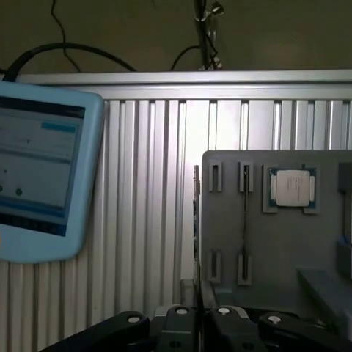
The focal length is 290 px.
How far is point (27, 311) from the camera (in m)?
0.401
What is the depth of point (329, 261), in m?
0.347
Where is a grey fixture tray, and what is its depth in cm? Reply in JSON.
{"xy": [269, 242], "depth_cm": 35.6}
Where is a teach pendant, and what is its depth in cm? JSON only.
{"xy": [12, 177], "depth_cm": 37.0}
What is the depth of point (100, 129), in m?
0.355
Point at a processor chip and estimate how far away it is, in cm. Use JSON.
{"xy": [292, 186], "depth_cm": 33.9}
